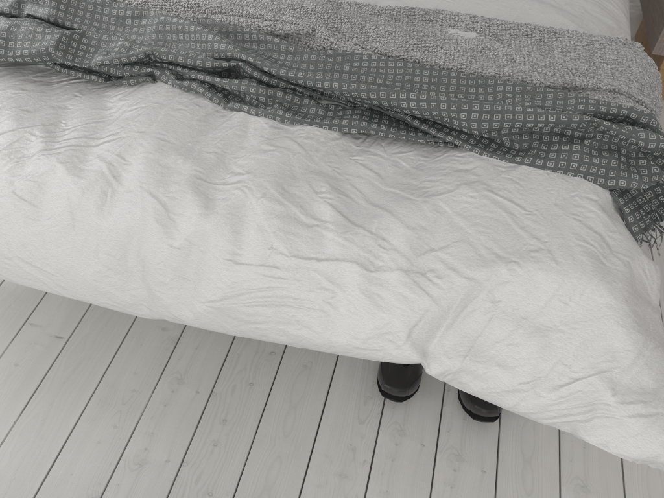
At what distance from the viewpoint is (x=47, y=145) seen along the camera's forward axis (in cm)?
129

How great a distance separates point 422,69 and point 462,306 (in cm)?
63

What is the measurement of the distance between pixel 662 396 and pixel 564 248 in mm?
315

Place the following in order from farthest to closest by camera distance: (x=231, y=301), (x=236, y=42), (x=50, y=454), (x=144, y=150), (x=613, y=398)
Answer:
(x=236, y=42)
(x=50, y=454)
(x=144, y=150)
(x=231, y=301)
(x=613, y=398)

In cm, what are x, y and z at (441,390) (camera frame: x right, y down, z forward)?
(28, 36, 148)

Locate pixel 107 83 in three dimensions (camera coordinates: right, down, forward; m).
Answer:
(-0.56, -0.41, 1.44)

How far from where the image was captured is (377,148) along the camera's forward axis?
132cm

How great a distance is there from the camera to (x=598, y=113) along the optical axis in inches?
48.6

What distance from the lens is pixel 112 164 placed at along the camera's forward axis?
125cm

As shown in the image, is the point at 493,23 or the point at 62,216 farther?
the point at 493,23

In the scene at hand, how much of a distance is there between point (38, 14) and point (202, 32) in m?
0.48

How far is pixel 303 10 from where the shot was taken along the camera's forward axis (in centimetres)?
159

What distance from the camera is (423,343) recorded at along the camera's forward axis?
3.64 feet

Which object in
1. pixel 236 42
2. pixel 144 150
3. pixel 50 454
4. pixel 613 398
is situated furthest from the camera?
pixel 236 42

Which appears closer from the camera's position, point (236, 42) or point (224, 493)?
point (224, 493)

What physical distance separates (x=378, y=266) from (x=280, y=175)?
29 centimetres

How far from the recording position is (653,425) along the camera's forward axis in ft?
3.34

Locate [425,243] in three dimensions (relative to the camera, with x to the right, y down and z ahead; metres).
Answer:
(0.18, -0.01, 1.14)

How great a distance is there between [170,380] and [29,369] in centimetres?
37

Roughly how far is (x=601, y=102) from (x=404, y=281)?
601 millimetres

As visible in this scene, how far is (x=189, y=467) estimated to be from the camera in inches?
52.7

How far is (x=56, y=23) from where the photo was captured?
60.6 inches

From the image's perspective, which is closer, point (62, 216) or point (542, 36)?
point (62, 216)
